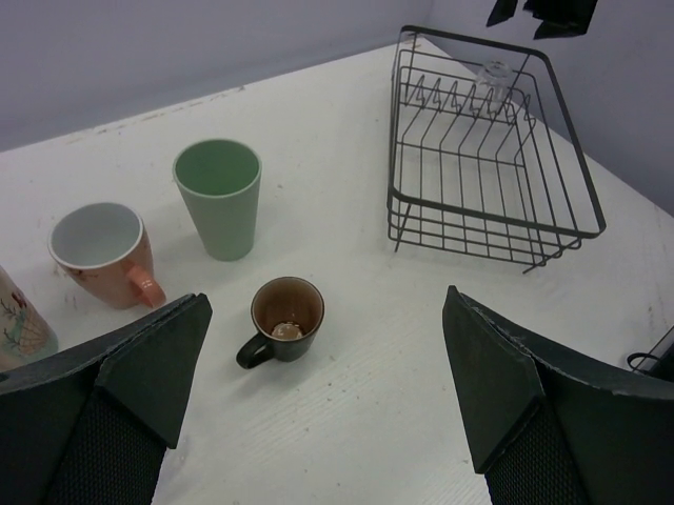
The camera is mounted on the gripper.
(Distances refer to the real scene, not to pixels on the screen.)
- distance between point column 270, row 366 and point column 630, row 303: 47.6cm
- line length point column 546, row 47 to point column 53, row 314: 87.9cm
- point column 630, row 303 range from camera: 54.2cm
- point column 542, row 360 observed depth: 8.5cm
